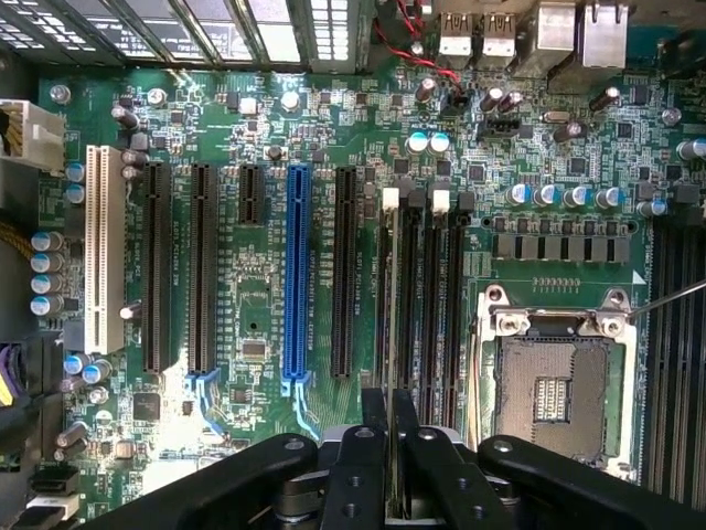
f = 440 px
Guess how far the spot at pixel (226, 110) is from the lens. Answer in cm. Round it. Roughly 19 centimeters from the viewpoint.
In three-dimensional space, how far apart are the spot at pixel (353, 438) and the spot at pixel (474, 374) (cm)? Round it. Around 10 centimeters.
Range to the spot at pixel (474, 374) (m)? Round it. 0.19 meters from the camera.
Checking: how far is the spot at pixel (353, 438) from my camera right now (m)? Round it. About 0.11 meters from the camera.
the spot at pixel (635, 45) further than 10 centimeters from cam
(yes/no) yes
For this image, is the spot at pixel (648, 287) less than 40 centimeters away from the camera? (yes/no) yes
